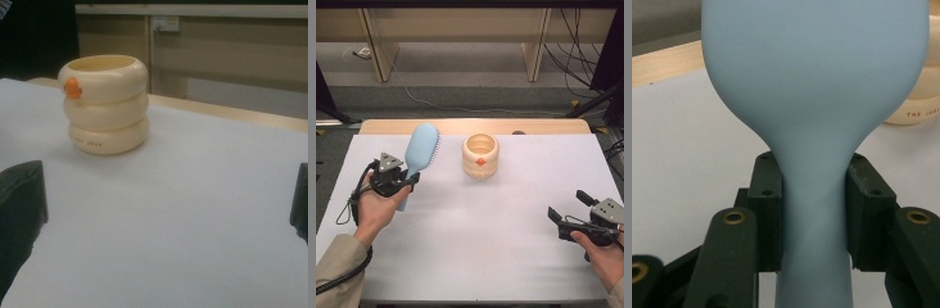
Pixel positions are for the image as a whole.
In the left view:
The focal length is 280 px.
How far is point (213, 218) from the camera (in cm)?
24.1
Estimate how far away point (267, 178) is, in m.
0.286
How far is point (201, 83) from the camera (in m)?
1.770
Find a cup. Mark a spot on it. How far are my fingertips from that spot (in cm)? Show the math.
Where the fingertips would meet: at (163, 170), depth ≈ 11.2 cm
Cup: at (106, 103), depth ≈ 30.1 cm
Forward = object depth − fingertip depth = 30.1 − 11.2 = 18.9 cm
Right of the fingertips ≈ -4.8 cm
Down from the fingertips ≈ -6.1 cm
Total distance = √(forward² + right² + down²) = √(18.9² + (-4.8)² + (-6.1)²) = 20.4 cm
